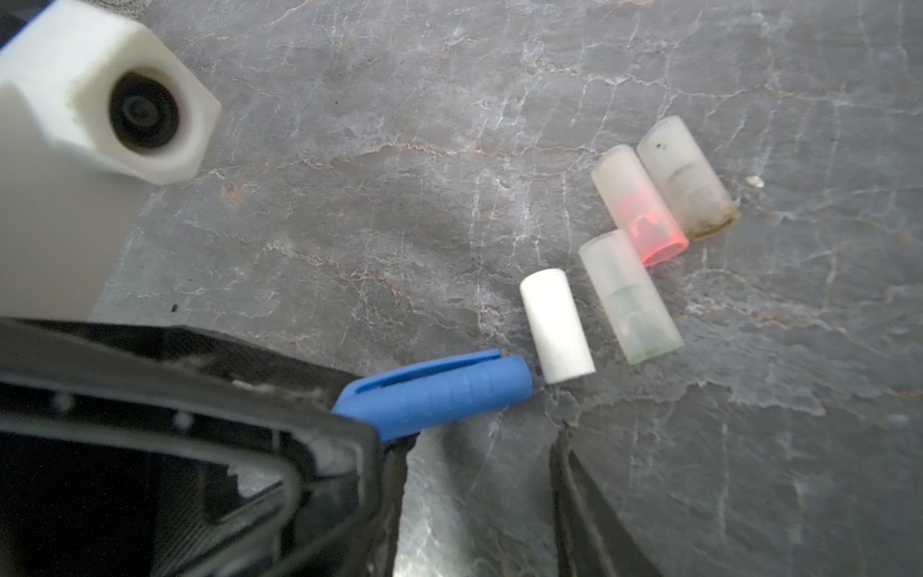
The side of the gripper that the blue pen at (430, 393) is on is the left.
